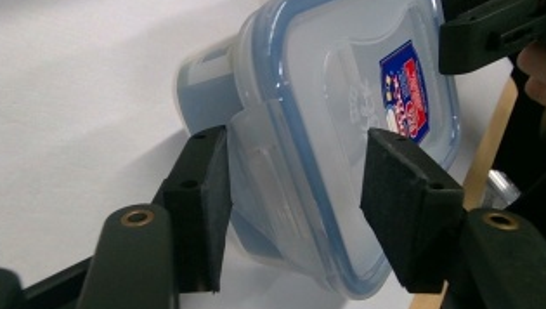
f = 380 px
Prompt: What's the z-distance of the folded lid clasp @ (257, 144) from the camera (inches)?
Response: roughly 4.0 in

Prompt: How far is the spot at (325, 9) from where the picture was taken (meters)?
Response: roughly 0.108 m

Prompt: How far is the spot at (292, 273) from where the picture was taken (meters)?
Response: roughly 0.150 m

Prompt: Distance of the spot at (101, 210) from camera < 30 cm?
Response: yes

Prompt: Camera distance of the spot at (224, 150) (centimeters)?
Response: roughly 9.9 cm

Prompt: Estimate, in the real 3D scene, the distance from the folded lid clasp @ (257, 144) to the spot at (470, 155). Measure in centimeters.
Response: roughly 23.1 cm

